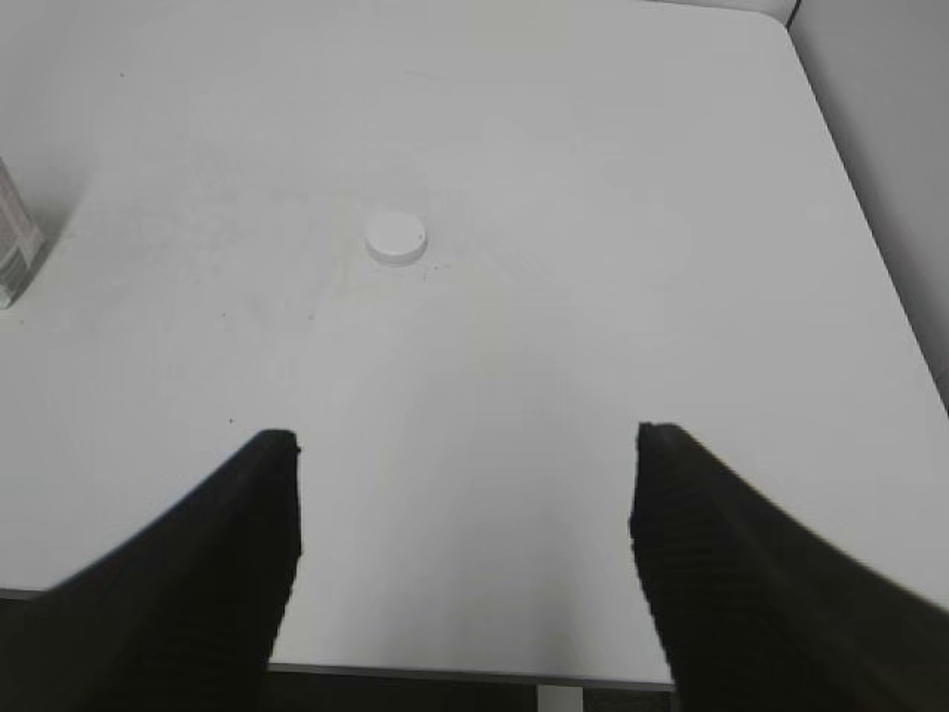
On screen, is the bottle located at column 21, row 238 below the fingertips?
No.
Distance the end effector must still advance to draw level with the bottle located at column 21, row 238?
31.3 centimeters.
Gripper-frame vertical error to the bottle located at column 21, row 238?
Down: 5.4 centimeters.
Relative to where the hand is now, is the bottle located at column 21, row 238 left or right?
Left.
